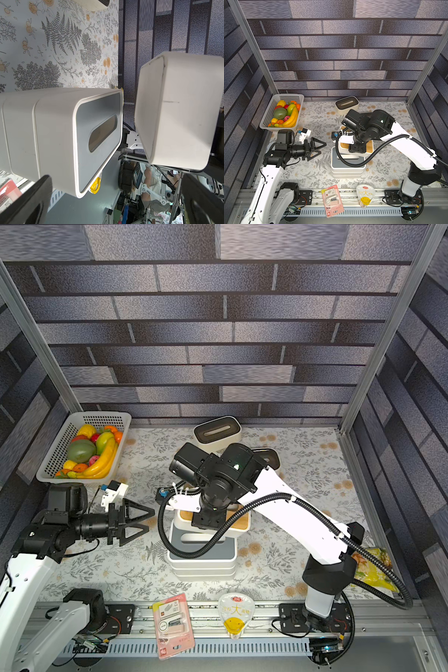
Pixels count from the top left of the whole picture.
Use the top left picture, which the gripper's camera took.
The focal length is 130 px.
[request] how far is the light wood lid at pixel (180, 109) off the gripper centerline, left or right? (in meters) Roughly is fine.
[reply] 0.06 meters right
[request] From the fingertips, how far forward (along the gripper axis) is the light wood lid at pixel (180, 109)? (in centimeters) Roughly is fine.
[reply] 5 centimeters
